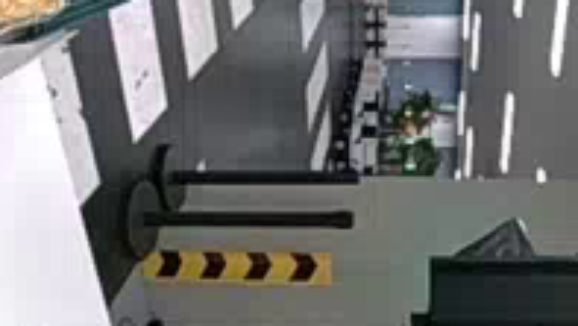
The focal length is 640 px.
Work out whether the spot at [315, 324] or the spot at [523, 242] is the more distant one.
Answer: the spot at [315, 324]
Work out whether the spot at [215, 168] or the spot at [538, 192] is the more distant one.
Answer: the spot at [215, 168]
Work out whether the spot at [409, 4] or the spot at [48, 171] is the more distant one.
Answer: the spot at [409, 4]
